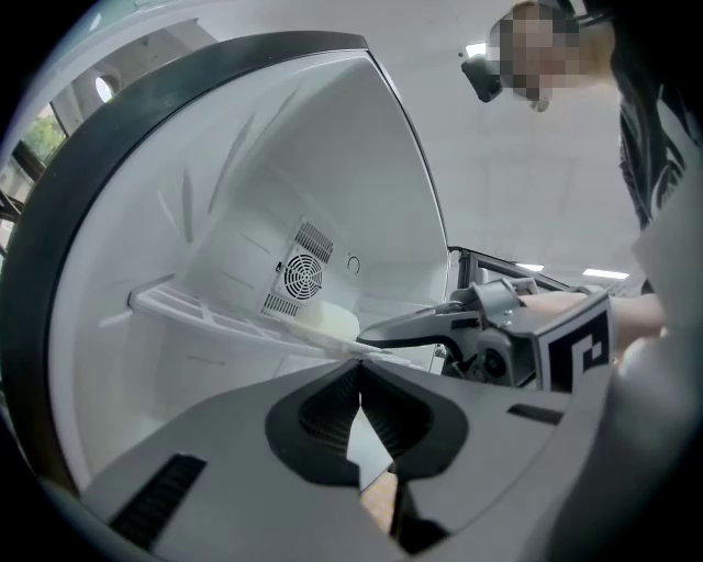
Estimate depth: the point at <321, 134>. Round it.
16 cm

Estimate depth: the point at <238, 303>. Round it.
21 cm

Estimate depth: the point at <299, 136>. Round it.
16 cm

